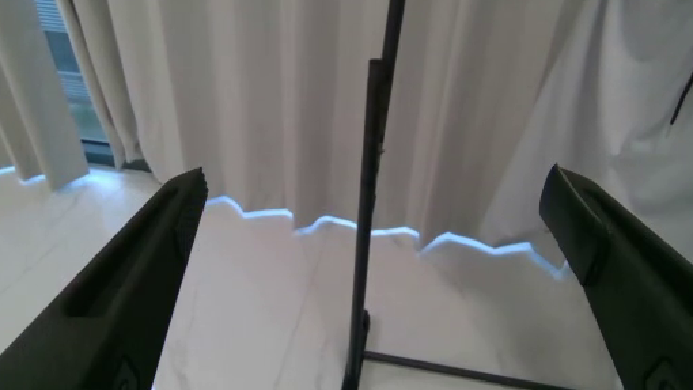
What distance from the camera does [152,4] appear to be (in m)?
1.213

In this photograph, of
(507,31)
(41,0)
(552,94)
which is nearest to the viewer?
(552,94)

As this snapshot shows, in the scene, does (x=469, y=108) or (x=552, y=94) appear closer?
(x=552, y=94)

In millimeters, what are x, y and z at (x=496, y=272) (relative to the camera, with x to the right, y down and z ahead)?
(465, 241, 1375)

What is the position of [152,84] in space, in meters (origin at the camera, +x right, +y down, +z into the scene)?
(-0.615, -0.350, 1.386)

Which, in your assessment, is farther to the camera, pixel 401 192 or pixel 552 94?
pixel 401 192

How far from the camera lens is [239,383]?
3.307 feet

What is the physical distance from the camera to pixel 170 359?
1042 mm

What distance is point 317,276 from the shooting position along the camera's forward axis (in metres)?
1.315

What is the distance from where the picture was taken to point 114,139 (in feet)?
5.135

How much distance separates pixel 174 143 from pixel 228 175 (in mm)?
208

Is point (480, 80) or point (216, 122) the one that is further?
point (216, 122)

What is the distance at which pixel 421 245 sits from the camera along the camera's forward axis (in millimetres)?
1452

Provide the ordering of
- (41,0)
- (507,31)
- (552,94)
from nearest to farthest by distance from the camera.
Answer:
(552,94) → (507,31) → (41,0)

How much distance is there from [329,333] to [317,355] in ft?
0.245

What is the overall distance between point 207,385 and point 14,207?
101.6 centimetres

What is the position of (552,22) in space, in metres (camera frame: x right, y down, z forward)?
(0.510, -0.427, 1.092)

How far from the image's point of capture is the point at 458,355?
1.117 m

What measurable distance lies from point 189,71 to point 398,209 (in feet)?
2.599

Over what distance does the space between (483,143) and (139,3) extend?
3.533ft

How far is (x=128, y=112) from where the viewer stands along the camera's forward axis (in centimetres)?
149.9

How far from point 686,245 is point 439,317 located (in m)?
0.704

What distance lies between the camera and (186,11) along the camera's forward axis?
4.032 ft
